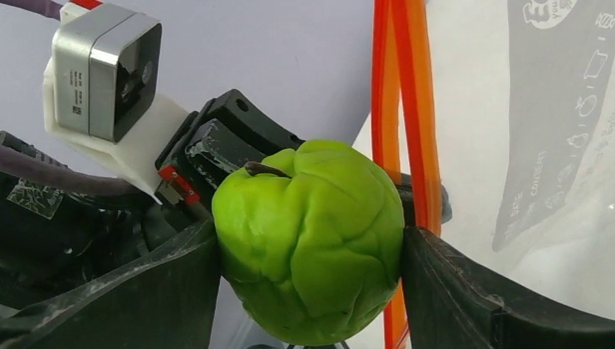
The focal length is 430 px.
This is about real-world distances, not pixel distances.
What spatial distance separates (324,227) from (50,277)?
16.6cm

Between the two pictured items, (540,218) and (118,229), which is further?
(540,218)

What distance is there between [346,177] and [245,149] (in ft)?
0.250

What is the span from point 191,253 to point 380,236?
0.054 metres

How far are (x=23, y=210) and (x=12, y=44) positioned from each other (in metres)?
0.418

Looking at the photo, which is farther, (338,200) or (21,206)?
(21,206)

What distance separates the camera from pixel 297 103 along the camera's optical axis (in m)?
0.646

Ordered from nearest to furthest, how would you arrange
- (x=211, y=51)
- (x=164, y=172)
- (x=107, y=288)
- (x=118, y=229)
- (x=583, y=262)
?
1. (x=107, y=288)
2. (x=164, y=172)
3. (x=118, y=229)
4. (x=583, y=262)
5. (x=211, y=51)

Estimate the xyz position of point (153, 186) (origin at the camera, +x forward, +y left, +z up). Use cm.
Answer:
(18.2, 6.4, -0.5)

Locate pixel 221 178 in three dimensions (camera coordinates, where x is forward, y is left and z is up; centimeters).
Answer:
(18.5, 3.7, -0.2)

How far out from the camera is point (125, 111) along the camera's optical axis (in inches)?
6.75

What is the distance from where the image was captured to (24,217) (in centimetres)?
19.5

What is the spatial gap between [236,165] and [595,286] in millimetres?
296

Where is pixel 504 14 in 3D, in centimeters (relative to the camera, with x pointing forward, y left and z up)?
(47.7, -22.2, 17.9)

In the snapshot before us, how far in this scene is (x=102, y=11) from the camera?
17.1 centimetres

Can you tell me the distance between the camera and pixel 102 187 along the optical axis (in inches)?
8.11

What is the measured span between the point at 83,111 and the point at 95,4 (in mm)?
49

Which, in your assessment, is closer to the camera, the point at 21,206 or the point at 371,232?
the point at 371,232

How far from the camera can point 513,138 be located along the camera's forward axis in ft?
1.379

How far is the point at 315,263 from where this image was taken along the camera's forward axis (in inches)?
4.71

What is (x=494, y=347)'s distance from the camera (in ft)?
0.230

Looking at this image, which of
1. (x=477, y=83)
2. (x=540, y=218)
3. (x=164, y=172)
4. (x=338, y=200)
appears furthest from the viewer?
(x=477, y=83)

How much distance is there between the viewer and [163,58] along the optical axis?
0.564 m
